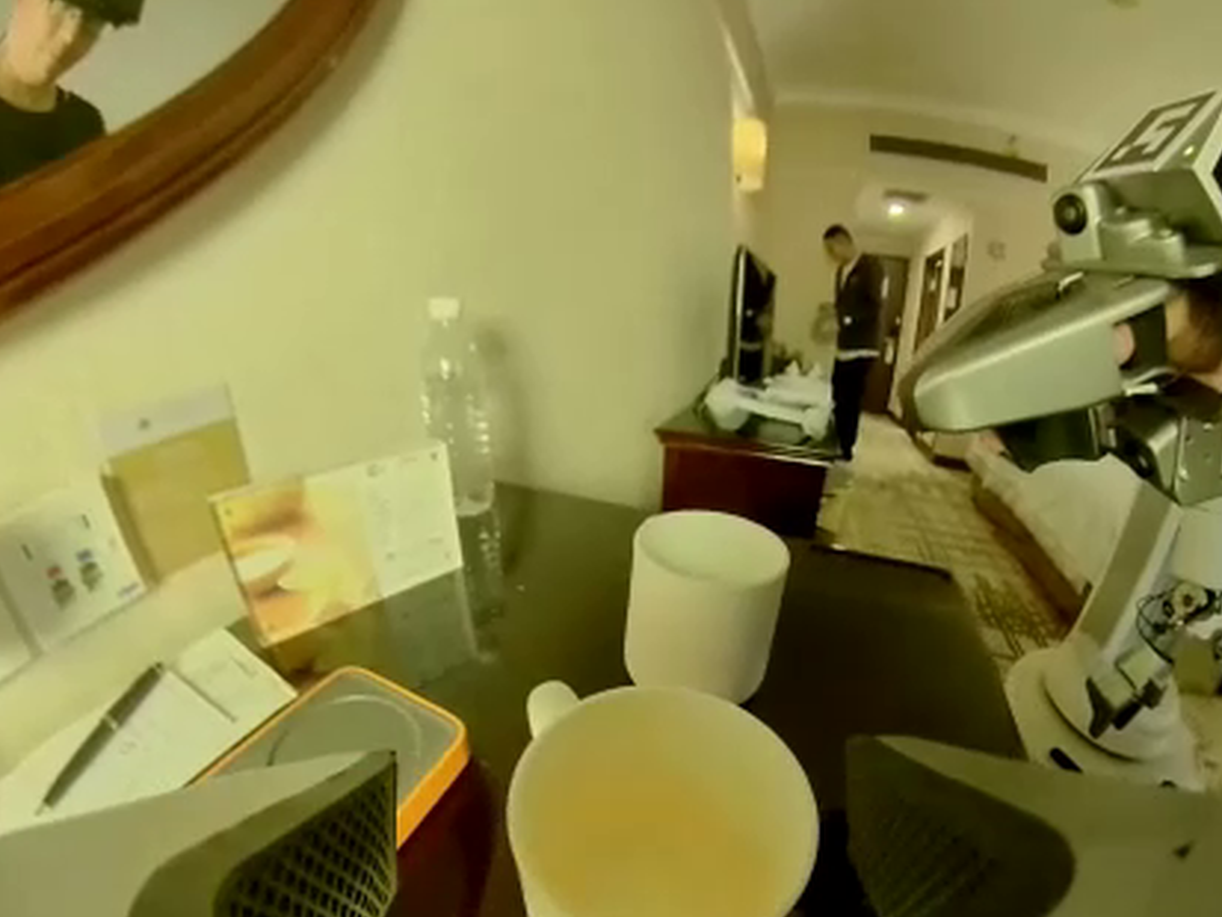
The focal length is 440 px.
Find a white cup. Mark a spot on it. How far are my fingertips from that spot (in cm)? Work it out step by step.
Where the fingertips would meet: at (652, 732), depth: about 11.0 cm
White cup: at (696, 619), depth: about 20.6 cm
Forward = object depth - fingertip depth = 20.6 - 11.0 = 9.6 cm
Right of the fingertips: about 2.7 cm
Down from the fingertips: about -1.0 cm
Distance = sqrt(forward^2 + right^2 + down^2) = sqrt(9.6^2 + 2.7^2 + (-1.0)^2) = 10.0 cm
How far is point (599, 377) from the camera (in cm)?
83.6
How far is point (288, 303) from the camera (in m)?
0.289
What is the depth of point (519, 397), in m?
0.612
